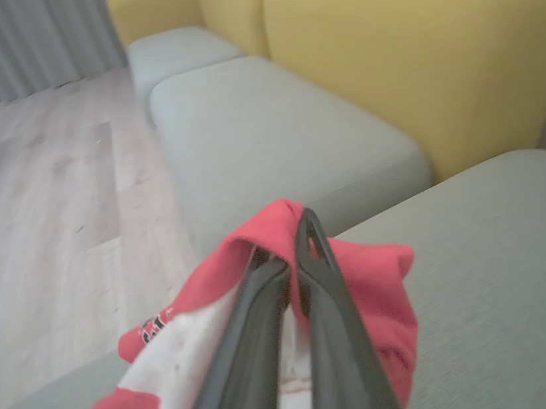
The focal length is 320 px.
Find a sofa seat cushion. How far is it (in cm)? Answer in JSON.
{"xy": [184, 49], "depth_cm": 180.7}
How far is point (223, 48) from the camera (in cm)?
172.7
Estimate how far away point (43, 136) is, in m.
2.07
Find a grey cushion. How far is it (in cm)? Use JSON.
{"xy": [266, 140], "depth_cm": 84.1}
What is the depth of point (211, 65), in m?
1.44
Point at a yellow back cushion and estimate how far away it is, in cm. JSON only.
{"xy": [433, 39], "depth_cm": 69.9}
